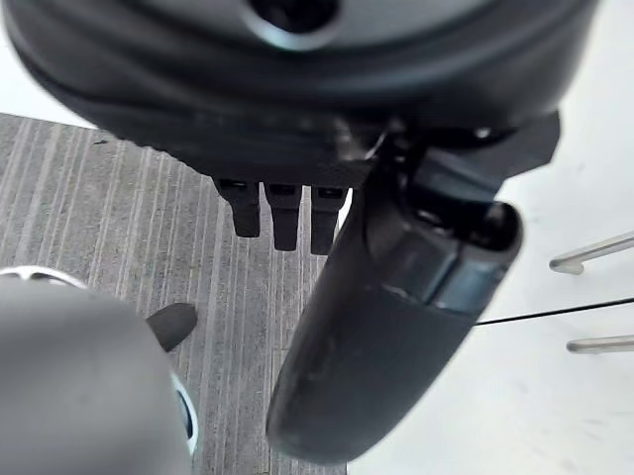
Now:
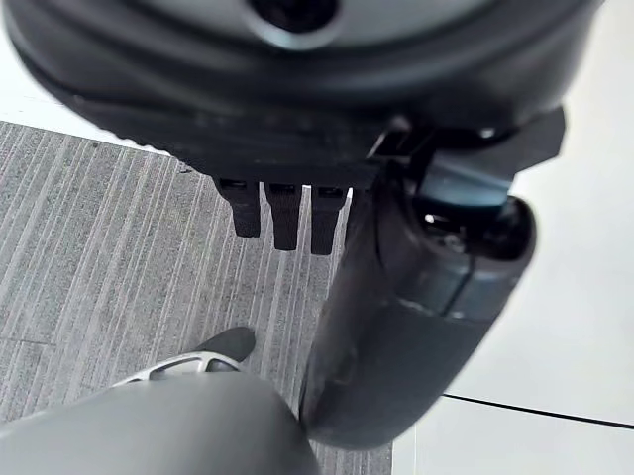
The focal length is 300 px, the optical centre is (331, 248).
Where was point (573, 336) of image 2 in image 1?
hidden
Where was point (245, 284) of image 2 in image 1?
[179, 259]
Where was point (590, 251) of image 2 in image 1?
hidden
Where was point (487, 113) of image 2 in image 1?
on the gripper
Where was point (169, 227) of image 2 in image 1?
[86, 202]
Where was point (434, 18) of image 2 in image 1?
on the gripper
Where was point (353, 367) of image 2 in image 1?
on the gripper
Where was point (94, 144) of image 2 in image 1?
out of view
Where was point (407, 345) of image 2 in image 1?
on the gripper
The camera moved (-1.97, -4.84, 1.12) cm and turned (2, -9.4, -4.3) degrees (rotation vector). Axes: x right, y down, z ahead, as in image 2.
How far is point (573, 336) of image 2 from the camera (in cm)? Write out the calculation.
Same point in image 1: hidden, so can't triangulate
Depth ≈ 27.3 cm
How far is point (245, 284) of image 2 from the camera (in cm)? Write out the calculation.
Same point in image 1: (179, 259)
Lens distortion: small
With the camera's turn undone = (179, 259) rotated by (-2, 9.4, 4.3) degrees = (236, 260)
Parallax in y = 260 - 284 = -24 px
Pixels from centre = 260 - 248 = 12 px
Depth = (focal length · move down - pixels from centre · move ahead) / parallax = (300 · (-4.84) - 12 · 1.12) / (-24) = (-1452 - 13.44) / (-24) = -1465.44 / (-24) = 61.1 cm
